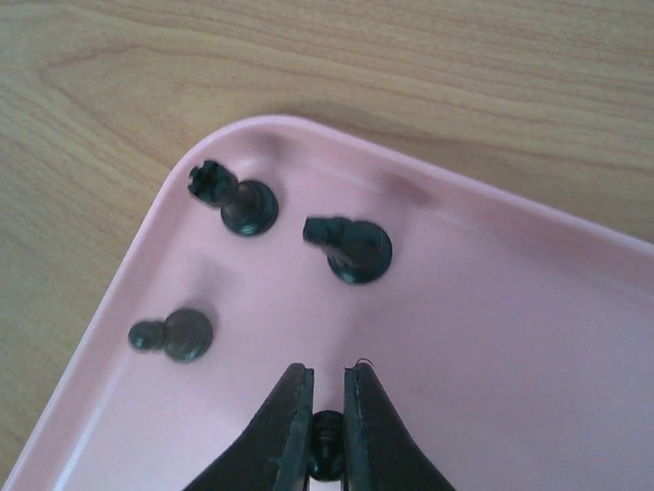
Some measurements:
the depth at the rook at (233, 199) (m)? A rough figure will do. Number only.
0.10
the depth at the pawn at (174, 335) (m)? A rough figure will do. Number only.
0.11
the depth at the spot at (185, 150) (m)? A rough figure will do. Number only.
0.14
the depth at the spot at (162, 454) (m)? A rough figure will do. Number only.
0.11
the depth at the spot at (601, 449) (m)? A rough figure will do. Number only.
0.09
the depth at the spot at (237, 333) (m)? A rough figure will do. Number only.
0.12
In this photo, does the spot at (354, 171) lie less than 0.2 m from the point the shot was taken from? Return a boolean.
True
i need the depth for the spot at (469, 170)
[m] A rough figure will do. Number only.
0.11
